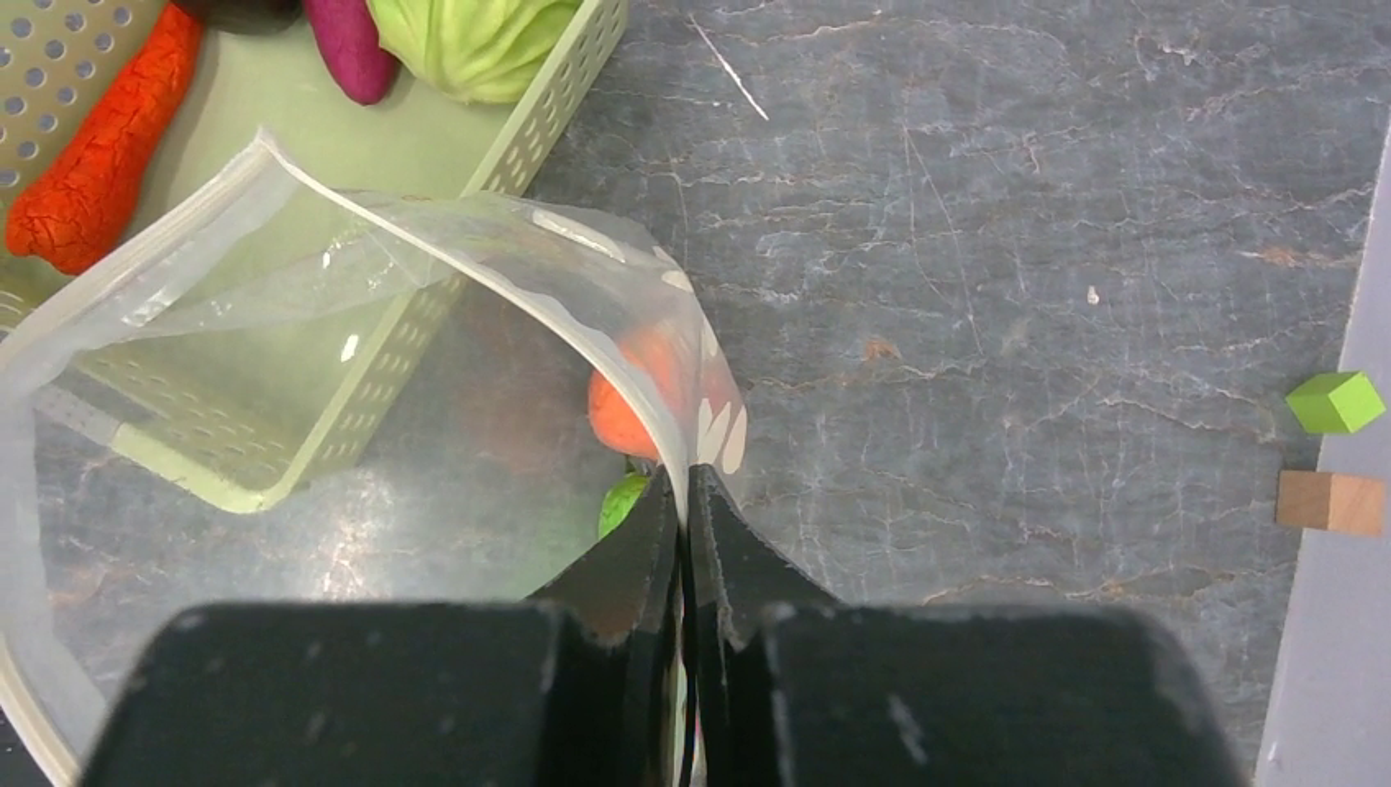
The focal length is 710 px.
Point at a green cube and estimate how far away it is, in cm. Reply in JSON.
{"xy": [1336, 402], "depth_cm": 36.5}
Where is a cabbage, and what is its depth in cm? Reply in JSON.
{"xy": [471, 45], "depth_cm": 29.0}
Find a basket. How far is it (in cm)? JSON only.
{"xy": [238, 450], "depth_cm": 29.2}
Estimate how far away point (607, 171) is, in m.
0.36
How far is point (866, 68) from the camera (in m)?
0.38
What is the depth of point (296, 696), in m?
0.03
